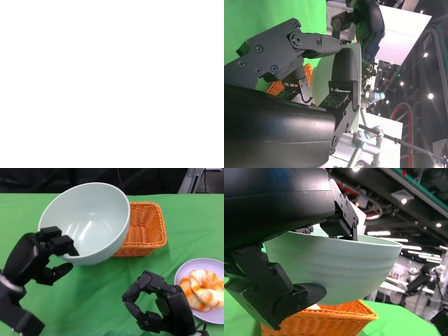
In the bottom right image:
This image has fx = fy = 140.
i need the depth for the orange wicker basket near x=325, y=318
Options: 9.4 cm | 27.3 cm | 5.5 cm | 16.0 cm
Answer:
27.3 cm
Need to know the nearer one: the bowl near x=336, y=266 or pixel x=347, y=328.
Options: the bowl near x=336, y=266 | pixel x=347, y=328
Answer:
the bowl near x=336, y=266
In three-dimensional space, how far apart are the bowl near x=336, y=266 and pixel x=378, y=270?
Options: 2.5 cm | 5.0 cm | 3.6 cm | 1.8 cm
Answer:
3.6 cm
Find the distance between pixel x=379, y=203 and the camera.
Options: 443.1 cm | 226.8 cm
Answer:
443.1 cm
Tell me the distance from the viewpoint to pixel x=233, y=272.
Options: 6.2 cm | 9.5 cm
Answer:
6.2 cm
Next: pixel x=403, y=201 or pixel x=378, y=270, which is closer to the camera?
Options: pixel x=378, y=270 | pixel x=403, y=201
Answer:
pixel x=378, y=270
